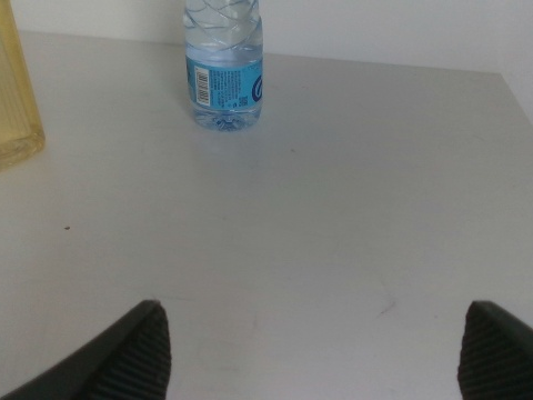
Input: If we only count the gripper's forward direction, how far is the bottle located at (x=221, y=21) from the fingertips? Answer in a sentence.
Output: In the gripper's forward direction, the gap from the tips to the bottle located at (x=221, y=21) measures 325 millimetres.
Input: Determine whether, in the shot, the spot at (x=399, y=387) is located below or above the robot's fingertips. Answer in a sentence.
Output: The spot at (x=399, y=387) appears below the robot's fingertips in the shot.
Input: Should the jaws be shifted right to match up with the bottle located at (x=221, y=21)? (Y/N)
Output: N
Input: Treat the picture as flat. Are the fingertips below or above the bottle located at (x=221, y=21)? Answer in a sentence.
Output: In the picture, the fingertips are below the bottle located at (x=221, y=21).
